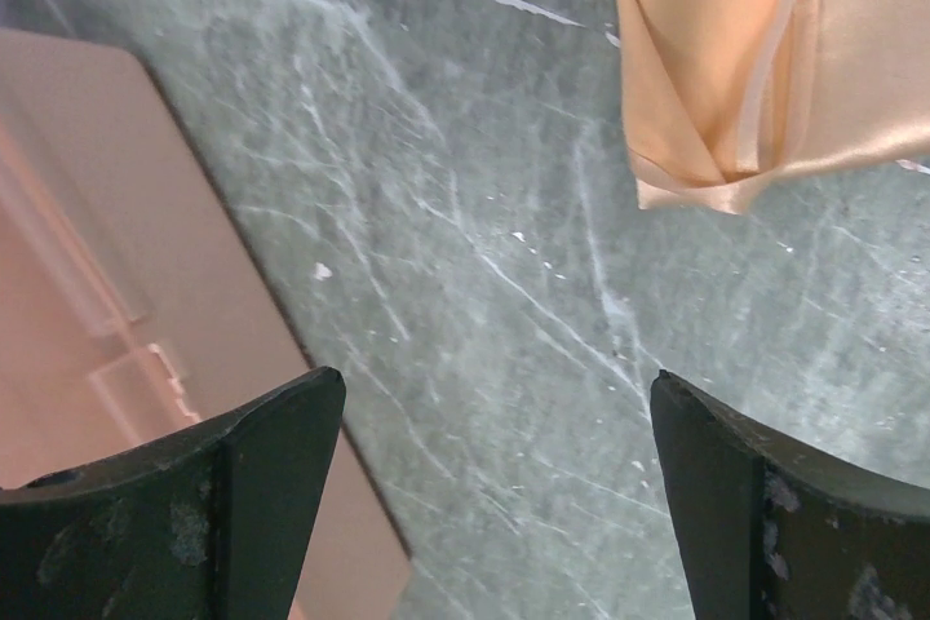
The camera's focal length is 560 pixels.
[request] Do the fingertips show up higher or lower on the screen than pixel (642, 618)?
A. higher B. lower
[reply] A
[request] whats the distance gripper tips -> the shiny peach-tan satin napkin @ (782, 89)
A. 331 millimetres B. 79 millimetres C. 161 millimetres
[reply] C
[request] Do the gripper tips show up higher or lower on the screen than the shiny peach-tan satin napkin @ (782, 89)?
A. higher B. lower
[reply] B
